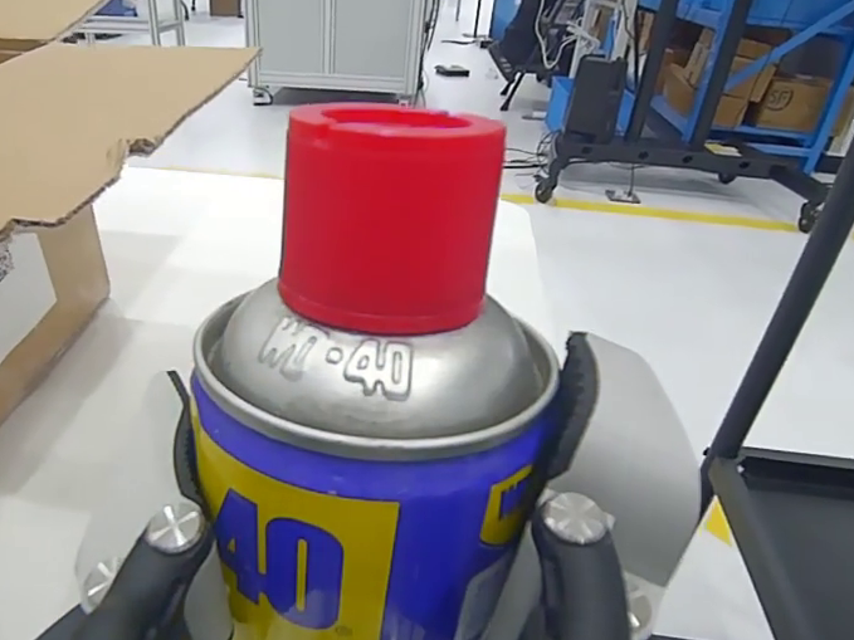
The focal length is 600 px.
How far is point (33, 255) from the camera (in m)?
0.32
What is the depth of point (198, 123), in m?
3.07
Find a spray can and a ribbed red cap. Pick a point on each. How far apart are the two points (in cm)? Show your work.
Spray can: pixel (372, 408), depth ≈ 8.6 cm
Ribbed red cap: pixel (389, 191), depth ≈ 8.1 cm
Gap across the image ≈ 2.9 cm
Depth gap = 8.6 − 8.1 = 0.5 cm
Total distance = √(gap across the image² + depth gap²) = √(2.9² + 0.5²) = 2.9 cm
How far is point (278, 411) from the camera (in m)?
0.09
